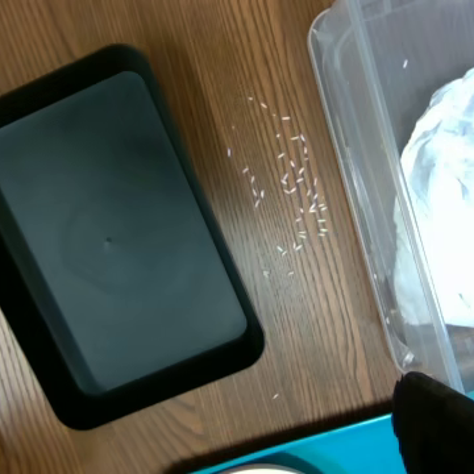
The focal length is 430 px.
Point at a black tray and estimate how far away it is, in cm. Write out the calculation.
Pixel: (61, 169)
Edge pixels: (25, 86), (166, 396)
Apparent size = √((166 - 25)² + (396 - 86)²) = 341 px
Physical size ≈ 28.7 cm
Depth = focal length · physical size / apparent size = 430 · 28.7 / 341 = 36.2 cm
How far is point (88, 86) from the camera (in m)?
0.351
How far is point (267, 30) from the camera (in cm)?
34.5
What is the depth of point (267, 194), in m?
0.365
